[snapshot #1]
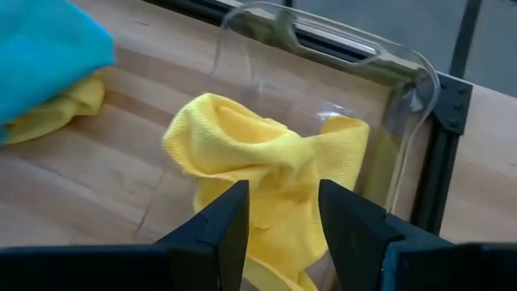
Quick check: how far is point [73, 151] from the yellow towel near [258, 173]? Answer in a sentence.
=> The direct distance between point [73, 151] and the yellow towel near [258, 173] works out to 22.4 centimetres.
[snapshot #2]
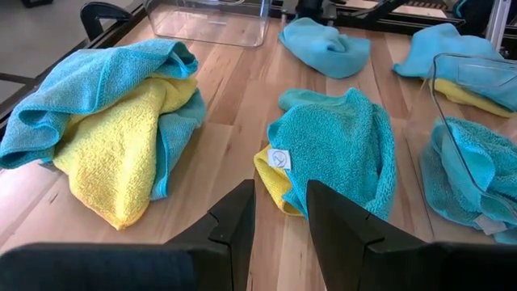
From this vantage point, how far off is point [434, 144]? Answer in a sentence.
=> In camera coordinates, point [434, 144] has a depth of 30.0 centimetres.
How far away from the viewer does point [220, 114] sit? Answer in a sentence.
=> In camera coordinates, point [220, 114] has a depth of 38.9 centimetres.
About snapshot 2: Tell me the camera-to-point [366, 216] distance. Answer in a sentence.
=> The z-distance from the camera to point [366, 216] is 7.2 centimetres.
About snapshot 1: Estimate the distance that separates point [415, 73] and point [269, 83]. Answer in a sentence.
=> The actual distance between point [415, 73] and point [269, 83] is close to 16.3 centimetres.
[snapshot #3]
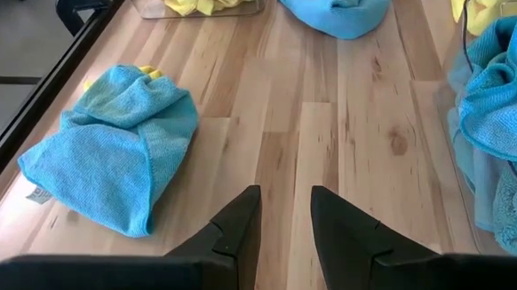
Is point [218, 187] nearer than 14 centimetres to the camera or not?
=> no
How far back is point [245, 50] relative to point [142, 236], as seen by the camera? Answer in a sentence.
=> Subtracting the depth of point [142, 236] from that of point [245, 50] gives 15.4 centimetres.
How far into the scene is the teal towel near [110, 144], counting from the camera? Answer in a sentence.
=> The distance between the lens and the teal towel near [110, 144] is 28.9 centimetres.
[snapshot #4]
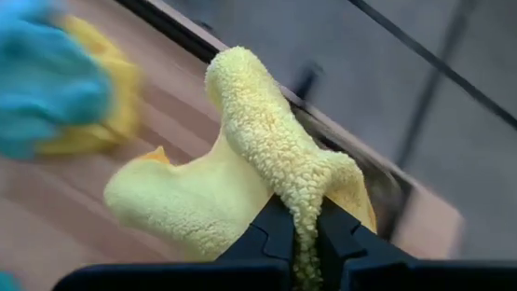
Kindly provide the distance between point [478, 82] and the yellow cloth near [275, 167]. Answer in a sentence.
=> As the crow flies, point [478, 82] to the yellow cloth near [275, 167] is 221.6 centimetres.
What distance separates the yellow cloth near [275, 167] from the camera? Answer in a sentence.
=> The depth of the yellow cloth near [275, 167] is 9.5 centimetres.
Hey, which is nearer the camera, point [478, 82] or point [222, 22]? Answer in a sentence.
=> Of the two, point [478, 82] and point [222, 22], the one nearest the camera is point [222, 22].
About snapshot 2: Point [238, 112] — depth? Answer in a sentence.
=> Along the camera's viewing axis, point [238, 112] is 39.4 centimetres out.
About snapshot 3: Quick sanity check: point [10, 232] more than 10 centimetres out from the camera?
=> yes
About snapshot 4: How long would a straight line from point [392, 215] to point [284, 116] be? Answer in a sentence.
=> In the real scene, point [392, 215] and point [284, 116] are separated by 39.7 centimetres, point to point.
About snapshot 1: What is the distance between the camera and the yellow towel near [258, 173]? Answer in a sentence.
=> Measured from the camera, the yellow towel near [258, 173] is 18.9 centimetres away.
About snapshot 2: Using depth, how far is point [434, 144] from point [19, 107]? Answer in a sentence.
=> The 3D distance between point [434, 144] and point [19, 107] comes to 44.1 centimetres.
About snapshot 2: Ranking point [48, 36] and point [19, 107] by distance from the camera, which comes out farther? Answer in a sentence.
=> Ranking point [48, 36] and point [19, 107] by depth, the farther comes out as point [48, 36].
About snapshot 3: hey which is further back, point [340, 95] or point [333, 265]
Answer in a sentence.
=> Of point [340, 95] and point [333, 265], the camera is farther from point [340, 95].
